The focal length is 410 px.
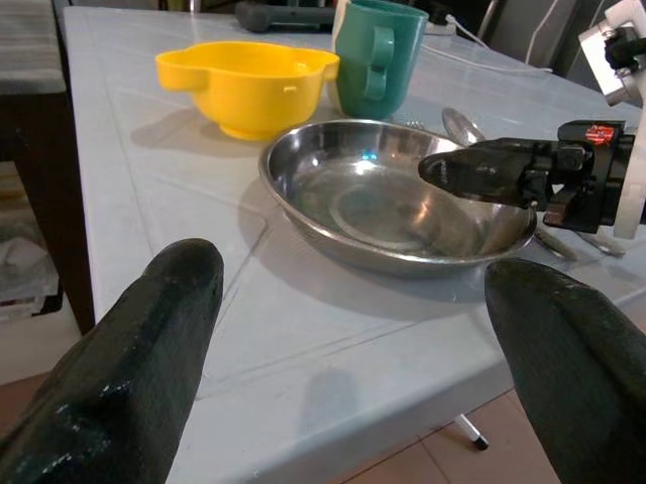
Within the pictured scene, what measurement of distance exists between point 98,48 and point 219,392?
49.1 cm

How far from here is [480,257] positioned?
0.192 meters

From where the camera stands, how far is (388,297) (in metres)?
0.207

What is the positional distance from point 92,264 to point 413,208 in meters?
0.192

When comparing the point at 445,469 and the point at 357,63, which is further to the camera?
the point at 445,469

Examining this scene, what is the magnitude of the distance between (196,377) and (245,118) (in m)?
0.246

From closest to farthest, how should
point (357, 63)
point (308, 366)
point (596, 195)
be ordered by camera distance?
point (308, 366) < point (596, 195) < point (357, 63)

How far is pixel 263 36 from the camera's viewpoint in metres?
0.640

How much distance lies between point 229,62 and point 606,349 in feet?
1.176

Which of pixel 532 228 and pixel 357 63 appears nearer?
pixel 532 228

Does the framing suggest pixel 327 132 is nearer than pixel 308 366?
No

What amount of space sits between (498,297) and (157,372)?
7.4cm

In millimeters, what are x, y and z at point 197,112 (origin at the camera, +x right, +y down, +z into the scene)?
(-114, -114, 359)

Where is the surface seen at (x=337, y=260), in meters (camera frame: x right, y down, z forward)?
(0.006, 0.010, 0.222)

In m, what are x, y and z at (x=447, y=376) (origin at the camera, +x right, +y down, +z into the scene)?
(0.050, 0.057, 0.172)

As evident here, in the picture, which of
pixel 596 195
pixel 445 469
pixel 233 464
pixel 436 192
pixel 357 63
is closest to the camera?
pixel 233 464

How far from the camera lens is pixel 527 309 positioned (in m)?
0.082

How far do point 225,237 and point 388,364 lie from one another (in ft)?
0.366

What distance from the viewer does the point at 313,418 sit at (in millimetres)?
150

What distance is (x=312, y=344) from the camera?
0.178 m

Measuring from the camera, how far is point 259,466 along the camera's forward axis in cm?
13.4

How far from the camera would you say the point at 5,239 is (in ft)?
2.778

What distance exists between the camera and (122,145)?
0.296 meters
